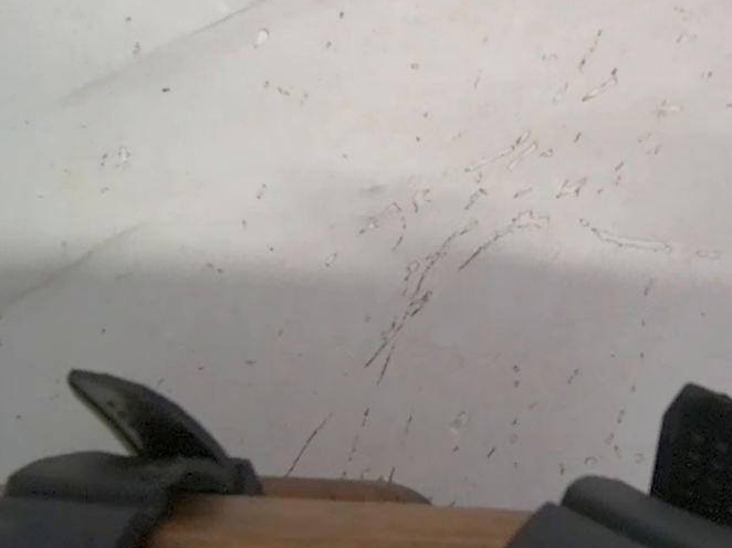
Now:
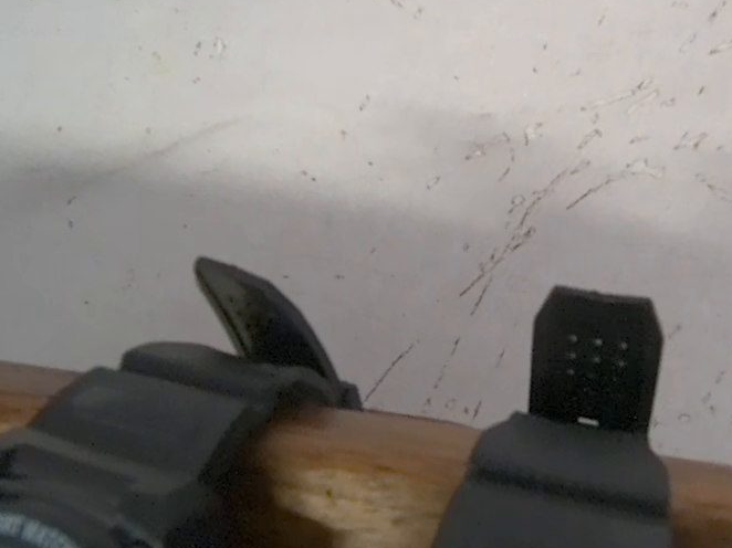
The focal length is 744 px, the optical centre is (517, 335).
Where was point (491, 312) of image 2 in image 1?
[397, 379]
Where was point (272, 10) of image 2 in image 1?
[169, 114]
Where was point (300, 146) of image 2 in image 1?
[204, 240]
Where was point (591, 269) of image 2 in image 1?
[487, 325]
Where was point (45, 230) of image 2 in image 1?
out of view
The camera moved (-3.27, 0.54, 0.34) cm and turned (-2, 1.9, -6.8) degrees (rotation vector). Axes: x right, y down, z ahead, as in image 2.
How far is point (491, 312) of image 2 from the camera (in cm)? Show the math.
Match in image 1: (397, 379)
Lens distortion: small
Corrected for the turn = (397, 379) rotated by (2, -1.9, 6.8) degrees = (369, 337)
Parallax in x = 369 - 491 = -122 px
Pixels from centre = 369 - 517 = -148 px
Depth = (focal length · move right - pixels from centre · move ahead) / parallax = (744 · (-3.27) - (-148) · 0.34) / (-122) = (-2432.88 - (-50.32)) / (-122) = -2382.56 / (-122) = 19.5 cm
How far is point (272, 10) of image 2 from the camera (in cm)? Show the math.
Match in image 1: (169, 114)
Lens distortion: small, but non-square pixels can throw off triangulation
Estimated depth ≈ 21.5 cm
